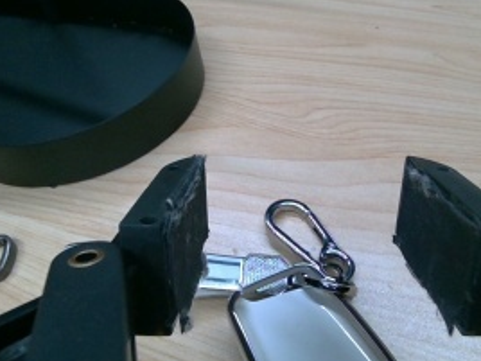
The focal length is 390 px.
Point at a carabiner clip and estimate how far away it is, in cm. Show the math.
Pixel: (334, 264)
Edge pixels: (298, 255), (324, 229)
Span in pixels = sqrt((324 - 298)**2 + (255 - 229)**2) = 37 px
Physical span ~ 1.6 cm
Distance = focal length * physical span / span in pixels = 390 * 1.6 / 37 = 16.9 cm
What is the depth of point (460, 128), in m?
0.203
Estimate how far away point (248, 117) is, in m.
0.217
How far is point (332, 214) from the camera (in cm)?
17.2
